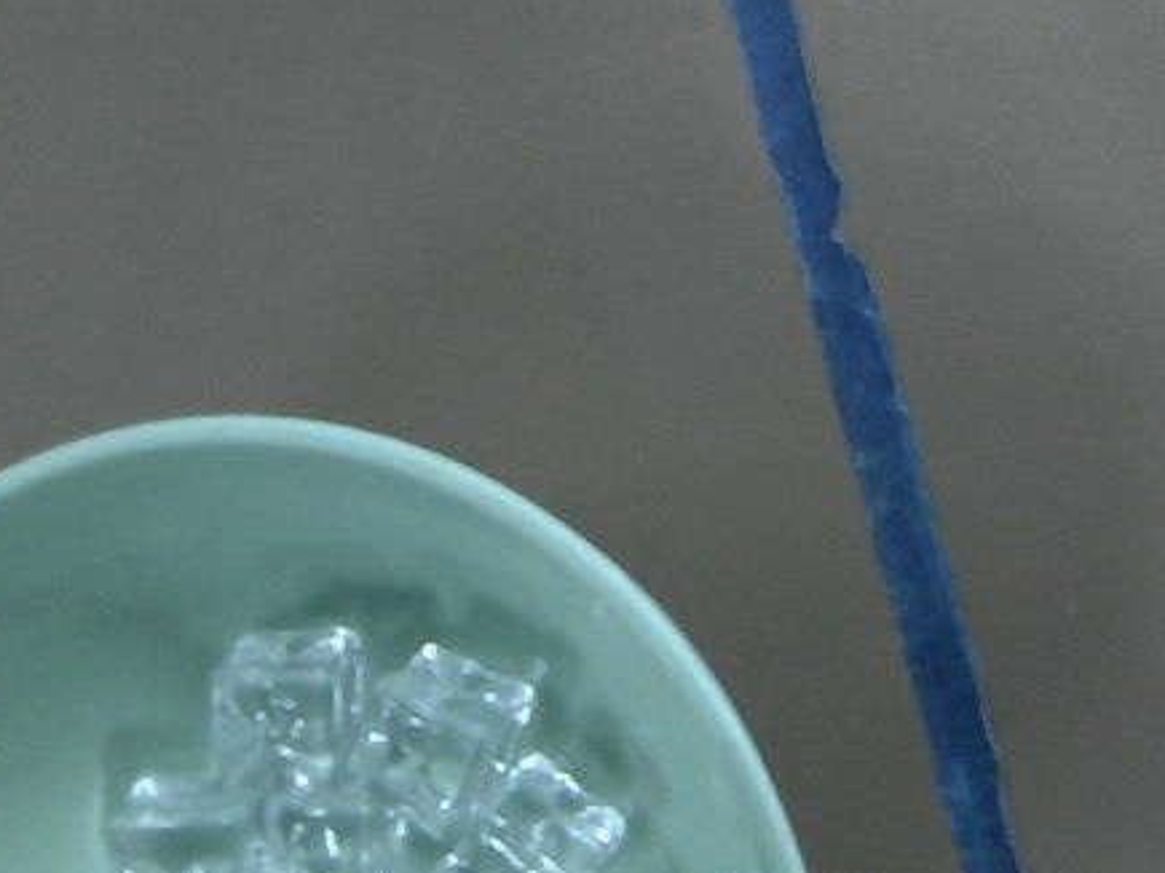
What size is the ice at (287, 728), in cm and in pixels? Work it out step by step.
True size ~ 2.2 cm
Endpoints: (287, 633), (287, 785)
Size in the image = 785 - 633 = 152 px
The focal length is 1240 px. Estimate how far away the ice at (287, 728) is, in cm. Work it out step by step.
Depth = focal length * true size / size in the image = 1240 * 2.2 / 152 = 17.9 cm
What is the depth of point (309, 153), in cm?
19.9
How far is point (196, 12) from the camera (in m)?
0.202
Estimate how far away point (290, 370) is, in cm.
19.7
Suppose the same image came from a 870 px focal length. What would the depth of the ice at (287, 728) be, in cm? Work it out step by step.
Depth = focal length * true size / size in the image = 870 * 2.2 / 152 = 12.6 cm
